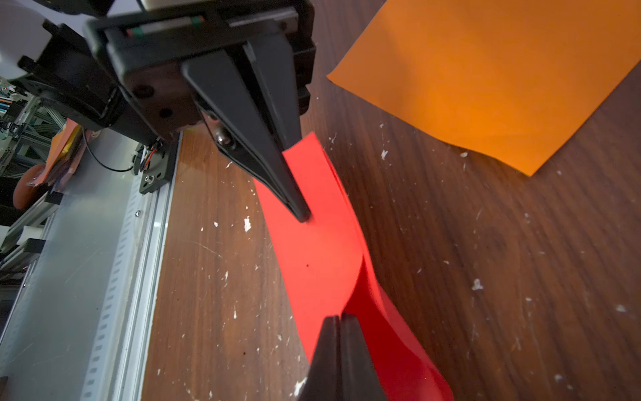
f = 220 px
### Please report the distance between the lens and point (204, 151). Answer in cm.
Approx. 30 centimeters

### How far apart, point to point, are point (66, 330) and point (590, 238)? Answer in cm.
Approx. 60 centimeters

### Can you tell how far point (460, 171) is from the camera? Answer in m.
Approx. 0.14 meters

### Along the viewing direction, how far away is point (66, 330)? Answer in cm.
Approx. 34 centimeters

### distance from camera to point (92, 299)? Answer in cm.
Approx. 33 centimeters

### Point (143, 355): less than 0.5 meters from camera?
Yes

